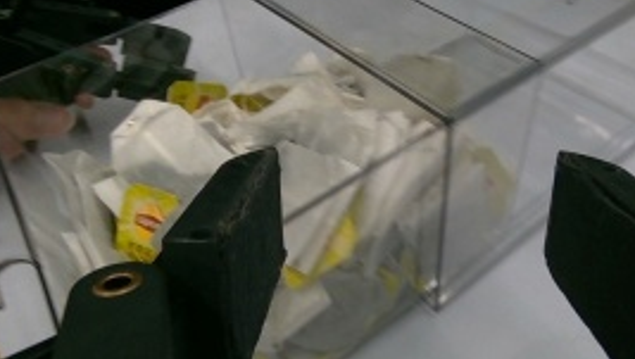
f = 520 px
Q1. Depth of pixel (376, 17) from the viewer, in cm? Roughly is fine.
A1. 24 cm

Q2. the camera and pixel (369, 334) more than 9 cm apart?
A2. yes

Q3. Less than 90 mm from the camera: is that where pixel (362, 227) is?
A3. no

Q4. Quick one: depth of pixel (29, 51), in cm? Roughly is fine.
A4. 26 cm

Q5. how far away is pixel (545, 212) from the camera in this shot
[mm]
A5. 260 mm

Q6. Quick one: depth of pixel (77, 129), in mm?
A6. 247 mm

